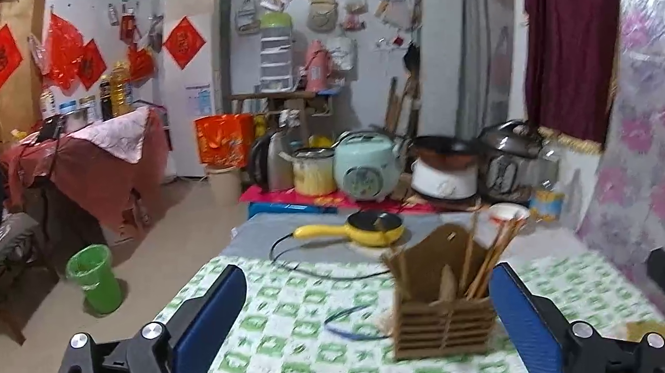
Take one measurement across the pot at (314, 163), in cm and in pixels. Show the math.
Actual size ≈ 16.8 cm
Edges: (307, 147), (310, 195)
Size in the image = √((310 - 307)² + (195 - 147)²) = 48 px
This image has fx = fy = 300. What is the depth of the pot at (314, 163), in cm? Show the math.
Depth = focal length · actual size / size in the image = 300 · 16.8 / 48 = 105.0 cm
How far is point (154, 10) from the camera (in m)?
1.99
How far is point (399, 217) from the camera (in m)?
0.80
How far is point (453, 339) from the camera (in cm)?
36.8
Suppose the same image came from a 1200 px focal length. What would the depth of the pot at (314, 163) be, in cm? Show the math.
Depth = focal length · actual size / size in the image = 1200 · 16.8 / 48 = 420.0 cm
